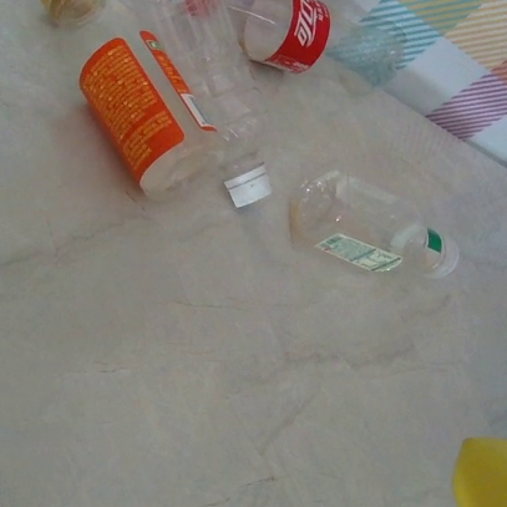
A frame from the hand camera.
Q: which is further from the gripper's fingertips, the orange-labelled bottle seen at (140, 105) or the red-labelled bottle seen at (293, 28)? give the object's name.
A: The red-labelled bottle.
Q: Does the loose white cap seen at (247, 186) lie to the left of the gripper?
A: No.
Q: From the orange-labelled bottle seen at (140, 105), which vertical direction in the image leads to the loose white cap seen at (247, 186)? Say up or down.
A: Down.
